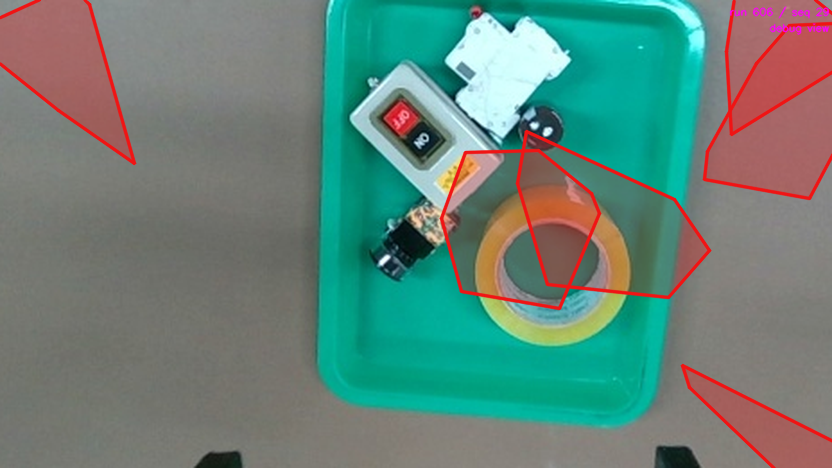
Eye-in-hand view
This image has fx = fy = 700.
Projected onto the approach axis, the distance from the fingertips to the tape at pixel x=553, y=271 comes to 38.3cm.
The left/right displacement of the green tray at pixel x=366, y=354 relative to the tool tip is 9.7cm to the left.
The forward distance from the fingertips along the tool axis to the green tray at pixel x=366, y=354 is 39.5cm.
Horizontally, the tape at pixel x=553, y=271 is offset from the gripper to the right.
